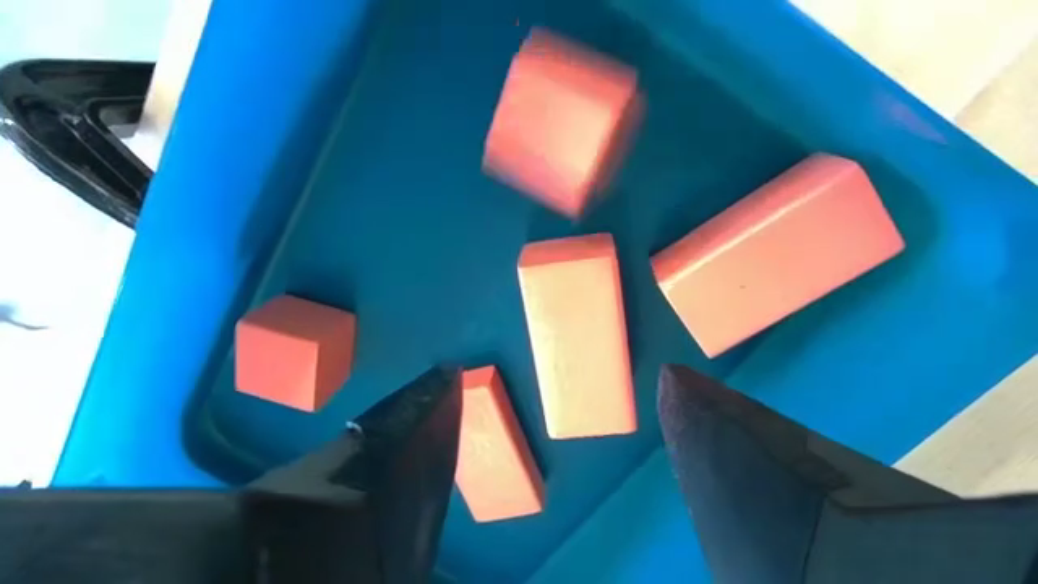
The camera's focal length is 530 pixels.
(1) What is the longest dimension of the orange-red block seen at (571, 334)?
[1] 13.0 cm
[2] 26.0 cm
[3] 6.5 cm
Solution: [3]
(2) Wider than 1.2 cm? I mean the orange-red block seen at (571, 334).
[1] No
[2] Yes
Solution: [2]
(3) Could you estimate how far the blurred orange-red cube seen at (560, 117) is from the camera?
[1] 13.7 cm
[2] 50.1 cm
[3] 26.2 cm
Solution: [1]
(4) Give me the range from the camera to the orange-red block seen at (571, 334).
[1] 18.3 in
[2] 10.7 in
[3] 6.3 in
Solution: [3]
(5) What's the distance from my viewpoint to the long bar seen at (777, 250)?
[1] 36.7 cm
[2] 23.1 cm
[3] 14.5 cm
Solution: [3]
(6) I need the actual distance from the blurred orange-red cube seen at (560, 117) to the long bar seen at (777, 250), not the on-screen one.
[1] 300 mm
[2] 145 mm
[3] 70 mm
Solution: [3]
